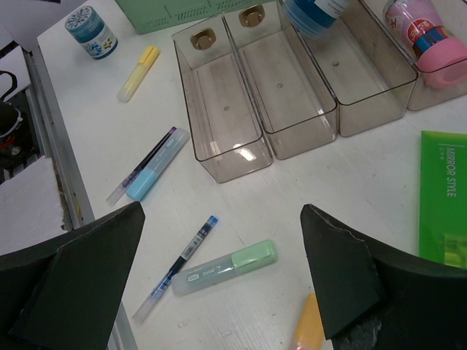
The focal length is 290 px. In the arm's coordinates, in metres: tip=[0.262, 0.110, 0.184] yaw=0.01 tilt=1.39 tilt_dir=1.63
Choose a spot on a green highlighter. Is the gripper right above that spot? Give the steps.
Green highlighter: pixel (260, 254)
Where the gripper would land: (274, 271)
Offset right in the picture: about -0.012 m
Offset up in the picture: about 0.015 m
Picture right, in the arm's axes = (cos(yaw), sin(yaw)) = (cos(0.01), sin(0.01)) = (1.000, 0.010)
Picture up, in the arm's axes = (-sin(yaw), cos(yaw)) = (-0.010, 1.000)
Move = offset right * picture right + offset up * picture up = -0.012 * (1.000, 0.010) + 0.015 * (-0.010, 1.000) = (-0.012, 0.015) m
New position = tip + move = (0.262, 0.110) + (-0.012, 0.015) = (0.250, 0.125) m
Distance to move = sqrt((-0.012)^2 + 0.015^2) = 0.019 m
Lined up (within 0.02 m)? 0.019 < 0.02, so yes
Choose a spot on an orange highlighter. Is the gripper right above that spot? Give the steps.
Orange highlighter: pixel (309, 335)
Where the gripper would land: (274, 271)
Offset right in the picture: about 0.029 m
Offset up in the picture: about -0.058 m
Picture right, in the arm's axes = (cos(yaw), sin(yaw)) = (cos(0.01), sin(0.01)) = (1.000, 0.010)
Picture up, in the arm's axes = (-sin(yaw), cos(yaw)) = (-0.010, 1.000)
Move = offset right * picture right + offset up * picture up = 0.029 * (1.000, 0.010) + (-0.058) * (-0.010, 1.000) = (0.030, -0.058) m
New position = tip + move = (0.262, 0.110) + (0.030, -0.058) = (0.292, 0.052) m
Distance to move = sqrt(0.030^2 + (-0.058)^2) = 0.065 m
Lined up (within 0.02 m)? 0.065 >= 0.02, so no
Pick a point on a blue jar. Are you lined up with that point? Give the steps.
Blue jar: pixel (311, 16)
Where the gripper would land: (274, 271)
Offset right in the picture: about 0.076 m
Offset up in the picture: about 0.271 m
Picture right, in the arm's axes = (cos(yaw), sin(yaw)) = (cos(0.01), sin(0.01)) = (1.000, 0.010)
Picture up, in the arm's axes = (-sin(yaw), cos(yaw)) = (-0.010, 1.000)
Move = offset right * picture right + offset up * picture up = 0.076 * (1.000, 0.010) + 0.271 * (-0.010, 1.000) = (0.073, 0.272) m
New position = tip + move = (0.262, 0.110) + (0.073, 0.272) = (0.335, 0.382) m
Distance to move = sqrt(0.073^2 + 0.272^2) = 0.282 m
Lined up (within 0.02 m)? 0.282 >= 0.02, so no
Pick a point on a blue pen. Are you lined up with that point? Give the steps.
Blue pen: pixel (144, 309)
Where the gripper would land: (274, 271)
Offset right in the picture: about -0.147 m
Offset up in the picture: about -0.034 m
Picture right, in the arm's axes = (cos(yaw), sin(yaw)) = (cos(0.01), sin(0.01)) = (1.000, 0.010)
Picture up, in the arm's axes = (-sin(yaw), cos(yaw)) = (-0.010, 1.000)
Move = offset right * picture right + offset up * picture up = -0.147 * (1.000, 0.010) + (-0.034) * (-0.010, 1.000) = (-0.147, -0.035) m
New position = tip + move = (0.262, 0.110) + (-0.147, -0.035) = (0.115, 0.075) m
Distance to move = sqrt((-0.147)^2 + (-0.035)^2) = 0.151 m
Lined up (within 0.02 m)? 0.151 >= 0.02, so no
